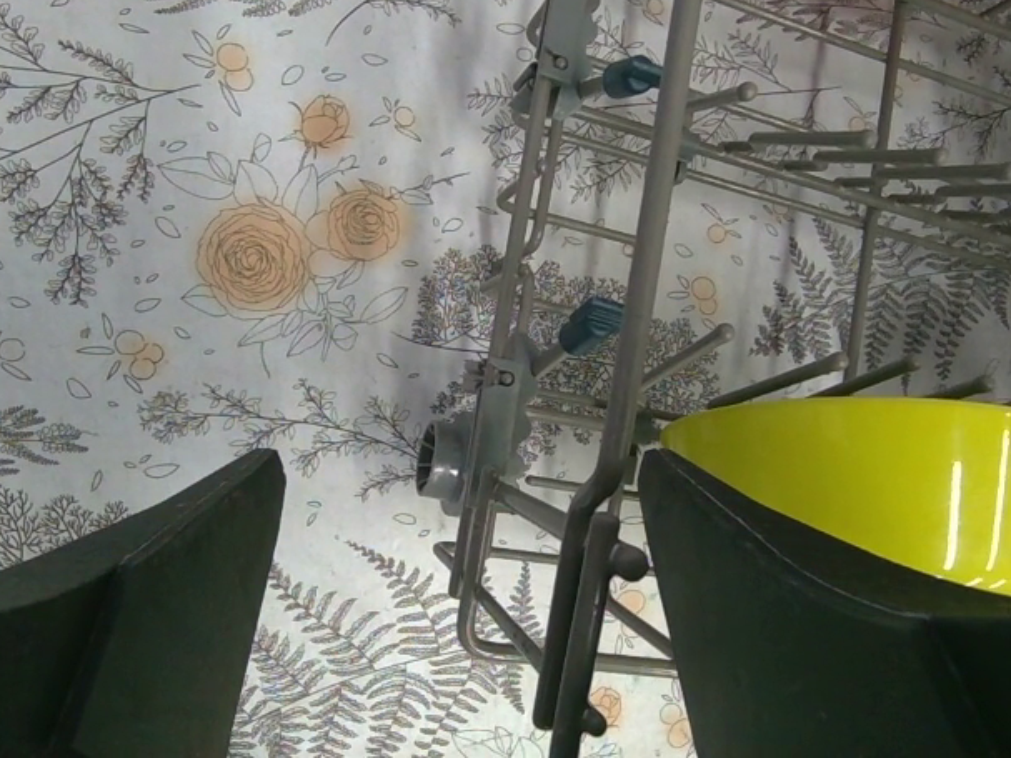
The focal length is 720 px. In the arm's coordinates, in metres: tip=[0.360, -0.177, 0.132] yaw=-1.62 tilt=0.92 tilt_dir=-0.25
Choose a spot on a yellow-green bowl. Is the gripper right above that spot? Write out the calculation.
Yellow-green bowl: pixel (945, 482)
Going straight down, the gripper lands at: (385, 424)
Gap right in the picture ≈ 0.108 m
Gap up in the picture ≈ -0.008 m
Picture right, in the arm's axes = (cos(yaw), sin(yaw)) = (cos(-1.62), sin(-1.62)) = (-0.049, -0.999)
Picture up, in the arm's axes = (-sin(yaw), cos(yaw)) = (0.999, -0.049)
Move = gap right * picture right + gap up * picture up = 0.108 * (-0.049, -0.999) + (-0.008) * (0.999, -0.049) = (-0.013, -0.107) m
Goal = tip + move = (0.360, -0.177) + (-0.013, -0.107) = (0.347, -0.284) m
Length of the move = sqrt((-0.013)^2 + (-0.107)^2) = 0.108 m
Lined up (within 0.02 m)? 0.108 >= 0.02, so no
